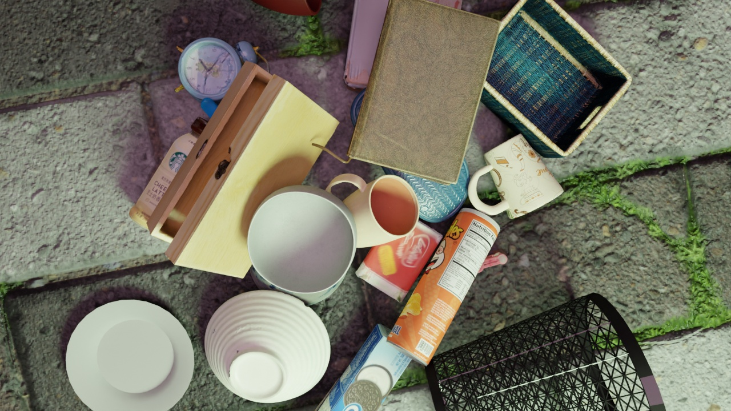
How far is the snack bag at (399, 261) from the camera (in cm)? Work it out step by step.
Edges: (421, 221), (378, 289)
Actual size parallel to the image plane ≈ 11.3 cm
Size in the image = √((421 - 378)² + (289 - 221)²) = 80 px
Focal length ≈ 520 px
Depth = focal length × actual size / size in the image = 520 × 11.3 / 80 = 73.5 cm
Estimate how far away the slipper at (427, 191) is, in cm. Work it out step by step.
Edges: (364, 89), (458, 210)
Actual size parallel to the image plane ≈ 21.0 cm
Size in the image = √((458 - 364)² + (210 - 89)²) = 153 px
Depth = focal length × actual size / size in the image = 520 × 21.0 / 153 = 71.4 cm
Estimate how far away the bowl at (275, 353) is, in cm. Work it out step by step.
Edges: (204, 346), (330, 346)
Actual size parallel to the image plane ≈ 16.9 cm
Size in the image = 330 - 204 = 126 px
Depth = focal length × actual size / size in the image = 520 × 16.9 / 126 = 69.7 cm
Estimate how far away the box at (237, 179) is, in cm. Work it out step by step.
Edges: (294, 86), (182, 266)
Actual size parallel to the image plane ≈ 26.9 cm
Size in the image = √((294 - 182)² + (266 - 86)²) = 212 px
Depth = focal length × actual size / size in the image = 520 × 26.9 / 212 = 66.0 cm
